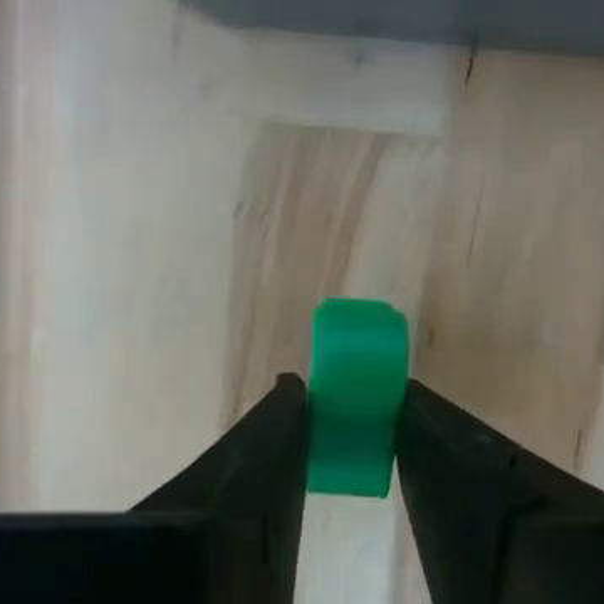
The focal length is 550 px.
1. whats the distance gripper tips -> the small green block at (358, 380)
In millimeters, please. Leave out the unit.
13
